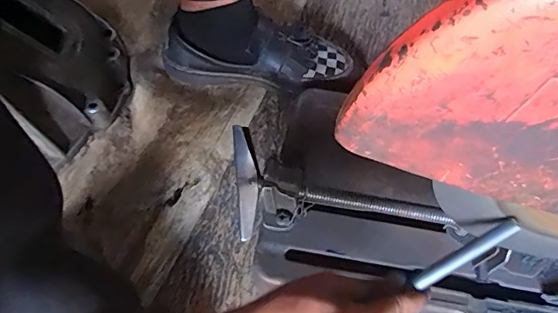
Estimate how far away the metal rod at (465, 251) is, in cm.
33.2
